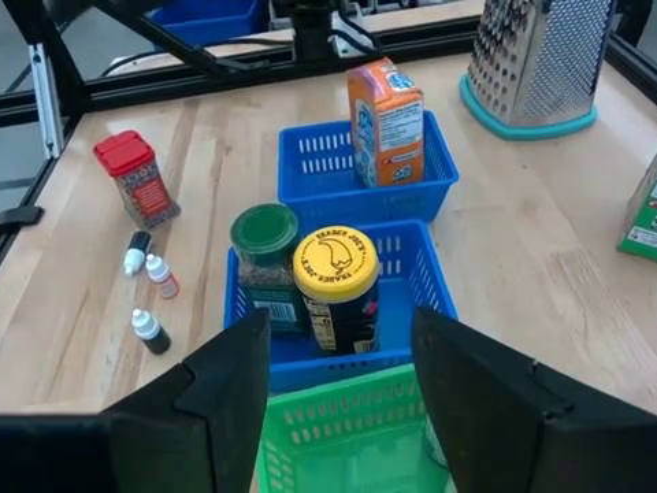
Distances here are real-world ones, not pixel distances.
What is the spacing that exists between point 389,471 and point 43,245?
415 millimetres

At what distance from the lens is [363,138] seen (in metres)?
0.388

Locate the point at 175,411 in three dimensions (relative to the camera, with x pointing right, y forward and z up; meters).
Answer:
(-0.020, 0.057, -0.022)

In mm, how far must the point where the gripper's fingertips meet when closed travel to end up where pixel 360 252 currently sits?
150

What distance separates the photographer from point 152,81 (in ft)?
2.170

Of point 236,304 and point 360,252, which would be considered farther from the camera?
point 236,304

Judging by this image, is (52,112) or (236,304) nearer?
(236,304)

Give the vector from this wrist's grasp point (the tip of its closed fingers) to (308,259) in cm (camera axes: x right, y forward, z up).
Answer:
(-1.5, 14.9, 1.2)

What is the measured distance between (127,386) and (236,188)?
0.239 meters

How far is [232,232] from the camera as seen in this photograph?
0.282 meters

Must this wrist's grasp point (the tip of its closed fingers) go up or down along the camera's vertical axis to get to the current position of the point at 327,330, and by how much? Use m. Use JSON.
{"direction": "down", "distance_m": 0.034}

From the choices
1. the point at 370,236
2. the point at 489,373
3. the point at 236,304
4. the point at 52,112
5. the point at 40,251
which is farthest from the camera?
the point at 52,112

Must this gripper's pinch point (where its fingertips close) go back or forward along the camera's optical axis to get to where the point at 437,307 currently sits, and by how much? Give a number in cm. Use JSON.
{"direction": "forward", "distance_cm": 19.3}

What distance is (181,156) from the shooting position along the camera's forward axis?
0.540 metres

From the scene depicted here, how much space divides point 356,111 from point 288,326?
7.55 inches

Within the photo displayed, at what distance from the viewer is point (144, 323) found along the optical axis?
0.326 meters

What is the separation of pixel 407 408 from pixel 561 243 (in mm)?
209

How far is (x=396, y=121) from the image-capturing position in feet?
1.141

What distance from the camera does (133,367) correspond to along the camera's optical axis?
13.53 inches

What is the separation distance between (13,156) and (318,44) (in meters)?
2.238

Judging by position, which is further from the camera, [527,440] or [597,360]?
[597,360]

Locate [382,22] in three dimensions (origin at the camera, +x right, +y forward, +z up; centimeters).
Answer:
(8.5, 71.4, 35.6)

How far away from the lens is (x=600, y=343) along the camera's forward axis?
0.323m

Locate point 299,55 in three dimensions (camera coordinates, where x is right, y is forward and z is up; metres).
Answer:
(-0.043, 0.627, 0.270)

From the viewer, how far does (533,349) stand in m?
0.325

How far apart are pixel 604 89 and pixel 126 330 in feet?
1.908

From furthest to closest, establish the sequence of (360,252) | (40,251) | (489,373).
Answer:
1. (40,251)
2. (360,252)
3. (489,373)
